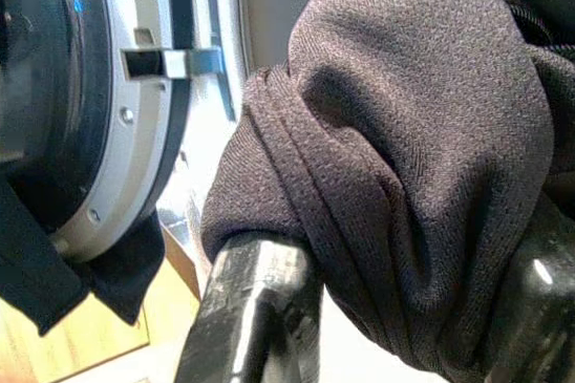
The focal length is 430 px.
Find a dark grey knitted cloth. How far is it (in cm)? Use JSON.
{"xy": [409, 132], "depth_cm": 6.6}
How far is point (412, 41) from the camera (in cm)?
7.0
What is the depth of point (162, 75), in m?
0.243
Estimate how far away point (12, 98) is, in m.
0.255
